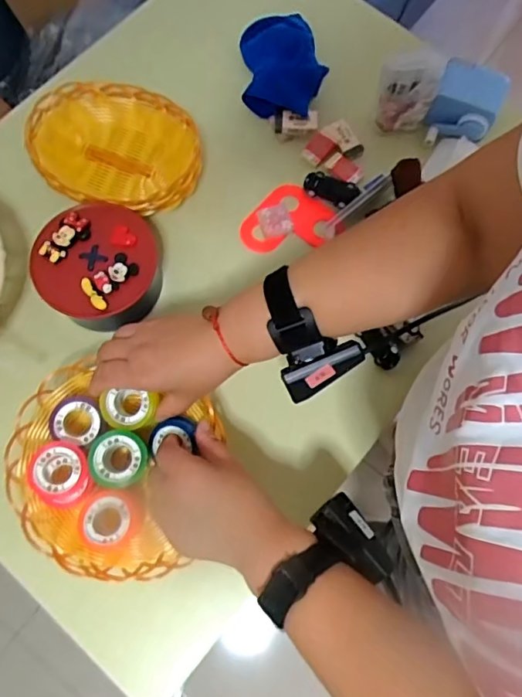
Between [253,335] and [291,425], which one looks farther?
[291,425]

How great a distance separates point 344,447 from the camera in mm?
540

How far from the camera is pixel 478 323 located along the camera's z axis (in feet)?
0.81

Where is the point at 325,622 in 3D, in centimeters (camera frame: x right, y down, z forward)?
(4.2, 17.8, 32.9)

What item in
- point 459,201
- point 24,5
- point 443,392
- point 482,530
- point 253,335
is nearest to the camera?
point 482,530

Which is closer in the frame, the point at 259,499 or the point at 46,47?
the point at 259,499

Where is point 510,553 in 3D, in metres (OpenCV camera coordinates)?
(0.097, 0.080, 0.197)

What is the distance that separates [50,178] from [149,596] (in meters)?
0.45

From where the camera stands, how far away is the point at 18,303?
1.835 feet

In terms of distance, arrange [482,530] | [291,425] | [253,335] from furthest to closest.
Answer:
1. [291,425]
2. [253,335]
3. [482,530]

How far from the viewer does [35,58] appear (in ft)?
3.34

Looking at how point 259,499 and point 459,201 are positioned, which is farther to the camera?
point 259,499

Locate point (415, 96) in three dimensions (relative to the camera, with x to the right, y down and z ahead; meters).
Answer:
(0.179, -0.293, 0.588)

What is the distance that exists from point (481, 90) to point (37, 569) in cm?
70.8

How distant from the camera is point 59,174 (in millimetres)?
538

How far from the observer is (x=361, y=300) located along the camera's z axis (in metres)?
0.36

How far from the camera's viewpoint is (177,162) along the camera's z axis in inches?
22.97

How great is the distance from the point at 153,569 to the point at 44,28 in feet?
3.41

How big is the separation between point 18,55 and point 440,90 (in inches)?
36.30

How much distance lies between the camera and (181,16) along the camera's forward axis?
720 mm

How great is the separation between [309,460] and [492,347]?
33.1cm

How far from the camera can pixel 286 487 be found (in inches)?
20.35

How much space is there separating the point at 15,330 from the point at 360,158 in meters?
0.44
